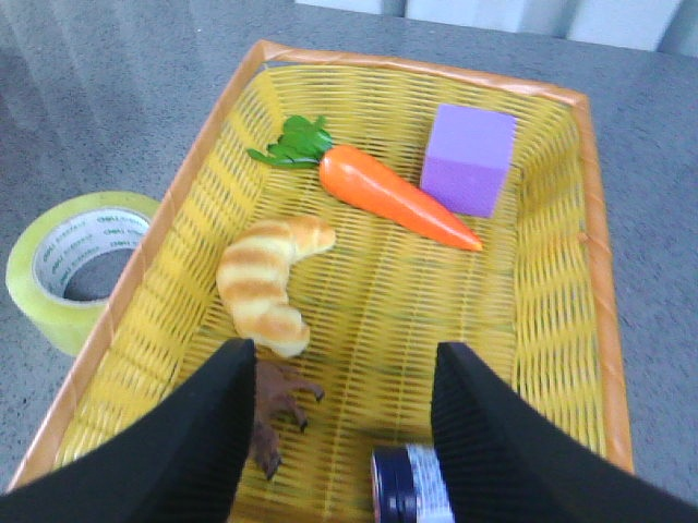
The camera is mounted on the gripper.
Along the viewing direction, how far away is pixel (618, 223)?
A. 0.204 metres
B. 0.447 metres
B
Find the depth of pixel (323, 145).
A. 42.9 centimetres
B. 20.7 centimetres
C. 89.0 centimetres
A
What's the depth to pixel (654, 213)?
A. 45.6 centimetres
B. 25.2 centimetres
A
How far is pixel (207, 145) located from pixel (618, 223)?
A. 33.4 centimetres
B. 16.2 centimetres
A
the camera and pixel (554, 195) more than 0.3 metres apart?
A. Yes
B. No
A
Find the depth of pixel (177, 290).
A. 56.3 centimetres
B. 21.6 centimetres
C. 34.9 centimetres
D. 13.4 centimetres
C
